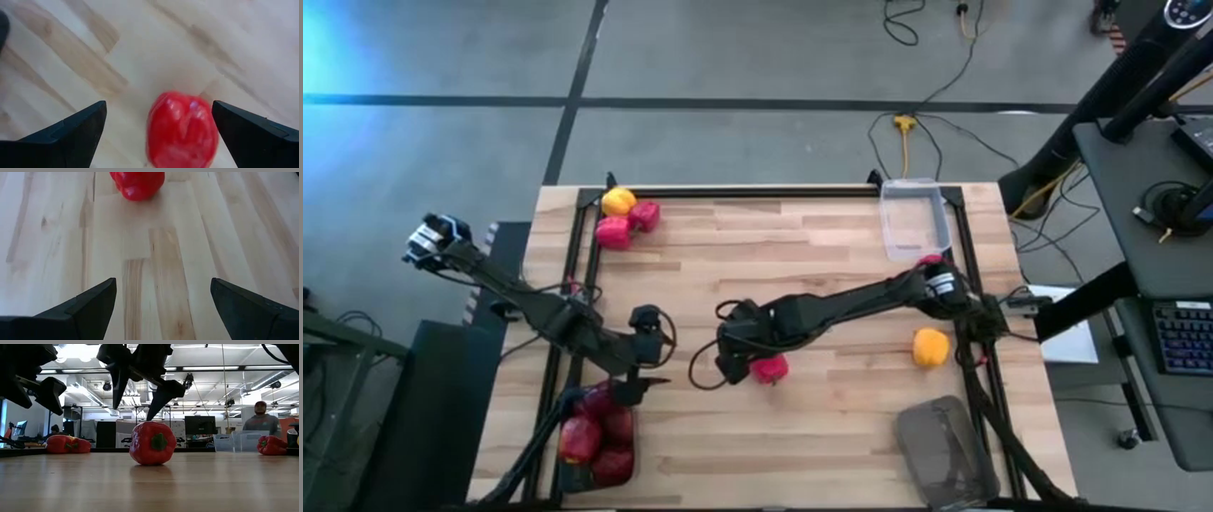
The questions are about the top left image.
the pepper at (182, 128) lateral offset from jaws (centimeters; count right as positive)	+2
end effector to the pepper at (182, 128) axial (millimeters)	16
